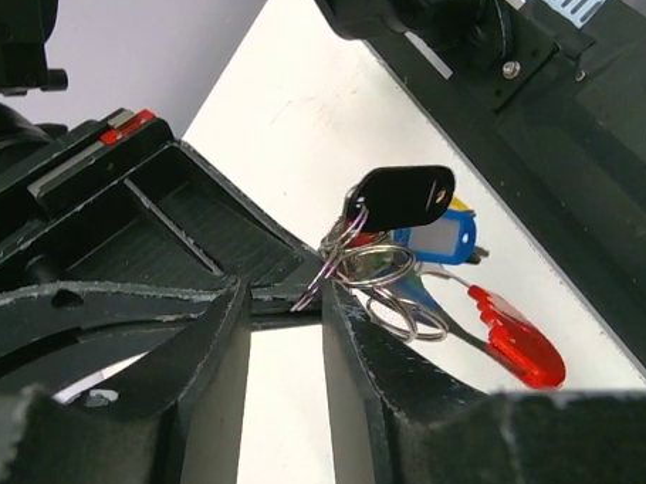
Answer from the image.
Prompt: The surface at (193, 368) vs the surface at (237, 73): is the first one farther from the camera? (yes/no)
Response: no

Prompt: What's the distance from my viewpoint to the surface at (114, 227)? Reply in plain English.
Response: Around 0.183 m.

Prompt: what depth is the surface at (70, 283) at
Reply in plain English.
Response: The surface at (70, 283) sits about 0.160 m away.

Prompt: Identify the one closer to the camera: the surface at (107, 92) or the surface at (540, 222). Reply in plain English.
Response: Going with the surface at (540, 222).

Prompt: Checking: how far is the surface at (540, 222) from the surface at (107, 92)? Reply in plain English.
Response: It's about 0.584 m.

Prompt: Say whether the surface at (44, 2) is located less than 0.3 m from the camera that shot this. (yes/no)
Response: yes

